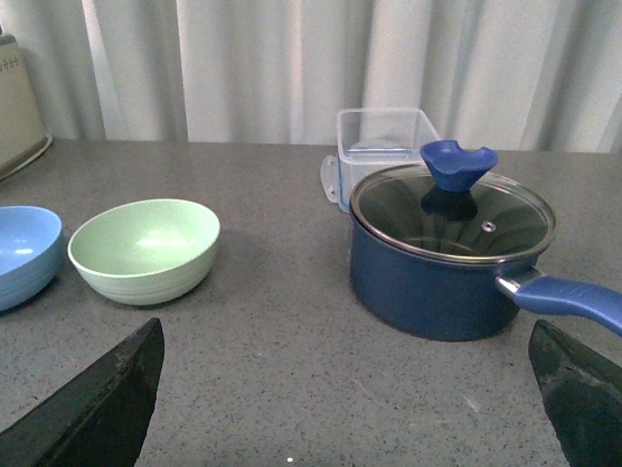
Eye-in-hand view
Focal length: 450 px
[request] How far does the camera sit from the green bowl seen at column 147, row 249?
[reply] Depth: 460 mm.
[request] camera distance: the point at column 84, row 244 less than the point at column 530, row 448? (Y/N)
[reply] N
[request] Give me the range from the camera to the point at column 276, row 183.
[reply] It's 631 mm away.
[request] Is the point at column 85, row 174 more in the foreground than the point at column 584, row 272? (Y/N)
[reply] N
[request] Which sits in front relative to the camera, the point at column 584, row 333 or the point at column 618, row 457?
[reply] It's the point at column 618, row 457.
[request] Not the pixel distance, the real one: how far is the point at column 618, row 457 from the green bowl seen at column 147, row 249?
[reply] 443 mm or so.
